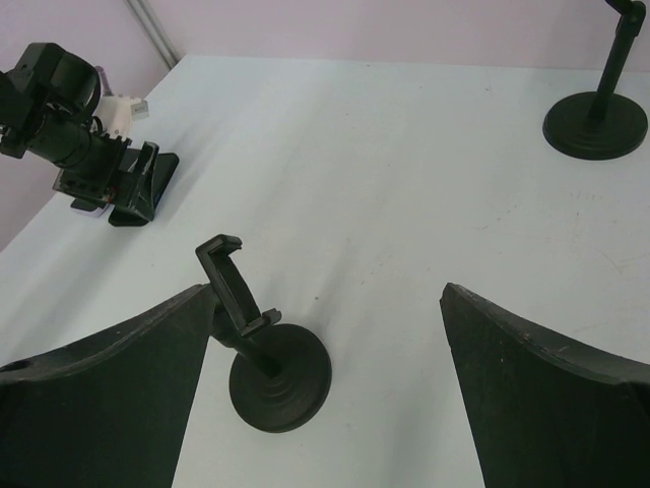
The depth gap between point (x=532, y=342) and the farther point (x=291, y=279) is 16 inches.
Between point (x=545, y=365) and point (x=308, y=156), the one more in the foreground is point (x=545, y=365).
The distance between the lens and point (x=506, y=339) is 4 inches.
In this image, the depth of point (x=131, y=173) is roughly 22 inches.
Looking through the camera, point (x=375, y=143) is about 23 inches away.
The 3D distance between point (x=375, y=143) and point (x=545, y=365) comes to 21 inches.
